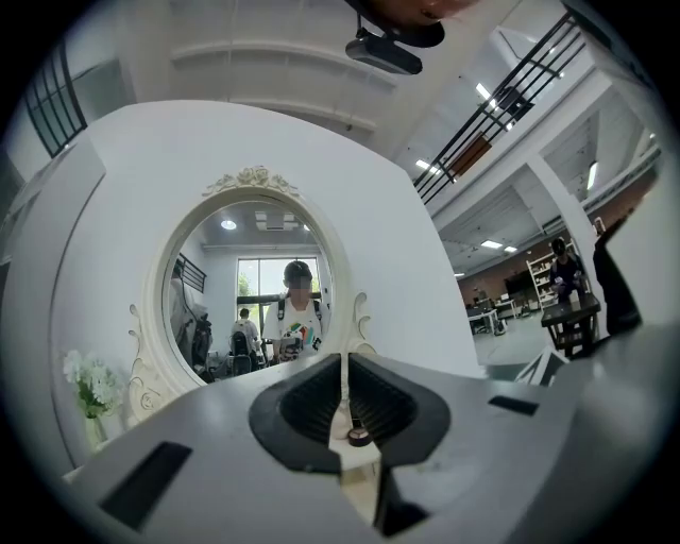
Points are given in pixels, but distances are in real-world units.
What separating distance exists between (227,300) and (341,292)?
29.8 centimetres

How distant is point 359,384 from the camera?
87 mm

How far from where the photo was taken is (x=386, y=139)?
3.194m

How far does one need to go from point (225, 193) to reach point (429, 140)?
4.515 meters

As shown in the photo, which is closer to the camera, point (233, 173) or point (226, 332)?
point (226, 332)

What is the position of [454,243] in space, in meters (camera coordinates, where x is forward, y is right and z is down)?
(2.829, 2.314, -0.562)

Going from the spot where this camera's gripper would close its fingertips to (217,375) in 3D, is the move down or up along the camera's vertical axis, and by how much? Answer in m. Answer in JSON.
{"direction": "down", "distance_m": 0.189}

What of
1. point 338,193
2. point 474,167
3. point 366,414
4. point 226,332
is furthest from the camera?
point 474,167

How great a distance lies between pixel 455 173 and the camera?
7.114 ft

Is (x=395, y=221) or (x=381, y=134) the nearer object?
(x=395, y=221)

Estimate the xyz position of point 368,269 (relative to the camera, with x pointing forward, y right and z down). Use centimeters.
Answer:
(52.1, 9.1, -0.7)

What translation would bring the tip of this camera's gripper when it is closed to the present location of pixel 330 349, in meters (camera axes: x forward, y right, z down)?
(0.230, -0.030, 0.123)

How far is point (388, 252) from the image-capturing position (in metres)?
0.585

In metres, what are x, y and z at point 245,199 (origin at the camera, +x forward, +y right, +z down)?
(0.454, -0.311, -0.238)

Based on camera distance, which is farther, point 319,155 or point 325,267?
point 319,155

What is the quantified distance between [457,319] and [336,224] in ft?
2.148

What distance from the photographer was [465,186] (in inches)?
72.20

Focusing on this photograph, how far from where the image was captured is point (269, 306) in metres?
0.394

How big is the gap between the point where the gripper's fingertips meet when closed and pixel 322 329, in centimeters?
28.8

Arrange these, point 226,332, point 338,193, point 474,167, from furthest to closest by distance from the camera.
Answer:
point 474,167 > point 338,193 > point 226,332

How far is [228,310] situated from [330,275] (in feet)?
0.935

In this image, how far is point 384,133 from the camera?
3.115 m

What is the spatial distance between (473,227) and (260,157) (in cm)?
332.5

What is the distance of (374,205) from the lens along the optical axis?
664 millimetres

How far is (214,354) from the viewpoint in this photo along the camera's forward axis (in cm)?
29.6

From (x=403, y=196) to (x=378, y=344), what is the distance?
771 millimetres

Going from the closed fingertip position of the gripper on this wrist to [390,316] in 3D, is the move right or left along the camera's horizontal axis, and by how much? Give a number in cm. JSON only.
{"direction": "right", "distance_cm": 15.2}
